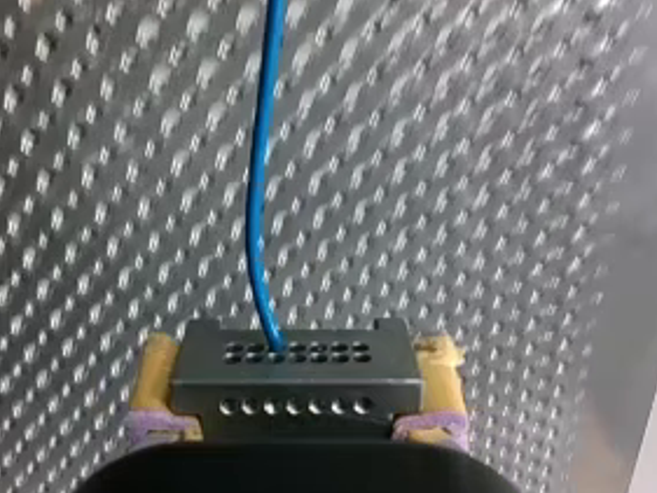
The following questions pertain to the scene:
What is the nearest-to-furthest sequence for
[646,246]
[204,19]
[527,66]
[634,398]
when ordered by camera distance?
[204,19] → [527,66] → [646,246] → [634,398]

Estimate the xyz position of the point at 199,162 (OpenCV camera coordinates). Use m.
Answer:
(-0.055, -0.036, 0.301)

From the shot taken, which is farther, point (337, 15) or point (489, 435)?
point (489, 435)

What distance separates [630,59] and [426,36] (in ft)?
0.300

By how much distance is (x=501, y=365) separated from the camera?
15.32 inches

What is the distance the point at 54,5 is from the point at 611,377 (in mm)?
339

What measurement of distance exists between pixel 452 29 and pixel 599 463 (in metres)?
0.298

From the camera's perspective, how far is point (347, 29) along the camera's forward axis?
0.911ft

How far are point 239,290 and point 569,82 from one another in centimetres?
17.4

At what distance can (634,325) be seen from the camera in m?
0.392

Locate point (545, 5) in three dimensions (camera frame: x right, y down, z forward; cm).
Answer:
(8.4, -9.4, 28.2)

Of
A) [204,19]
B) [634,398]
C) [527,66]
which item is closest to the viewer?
[204,19]

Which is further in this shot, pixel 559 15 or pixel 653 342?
pixel 653 342

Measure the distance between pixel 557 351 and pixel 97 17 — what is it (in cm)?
28.4

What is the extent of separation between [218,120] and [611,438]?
30.8 centimetres

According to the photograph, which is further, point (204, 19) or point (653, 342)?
point (653, 342)

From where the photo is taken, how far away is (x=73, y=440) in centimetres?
38.7

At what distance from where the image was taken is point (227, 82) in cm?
28.3

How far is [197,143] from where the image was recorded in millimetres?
296

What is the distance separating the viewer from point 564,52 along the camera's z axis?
294mm

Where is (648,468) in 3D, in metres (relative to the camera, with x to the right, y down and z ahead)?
(0.206, 0.143, 0.465)

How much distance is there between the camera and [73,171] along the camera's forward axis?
11.65 inches

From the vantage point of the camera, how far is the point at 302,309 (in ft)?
1.158
